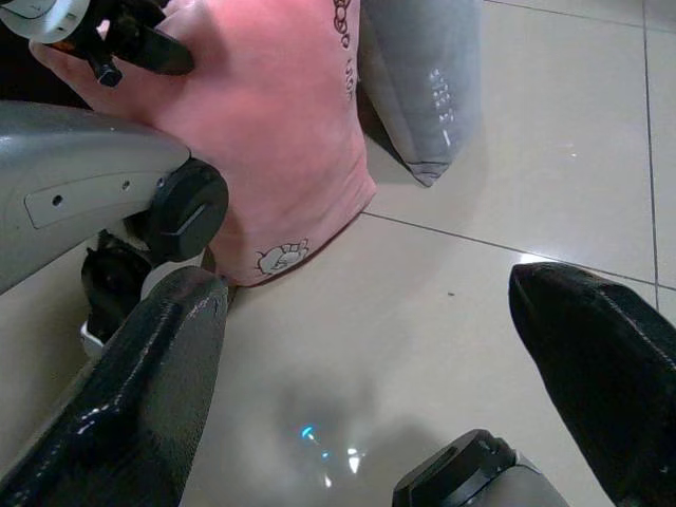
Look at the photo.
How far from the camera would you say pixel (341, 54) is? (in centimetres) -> 38.1 cm
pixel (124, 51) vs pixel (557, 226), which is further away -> pixel (557, 226)
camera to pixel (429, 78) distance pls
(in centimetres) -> 53.0 cm
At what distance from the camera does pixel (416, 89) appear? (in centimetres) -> 54.8 cm
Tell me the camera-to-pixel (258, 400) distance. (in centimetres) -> 52.2 cm
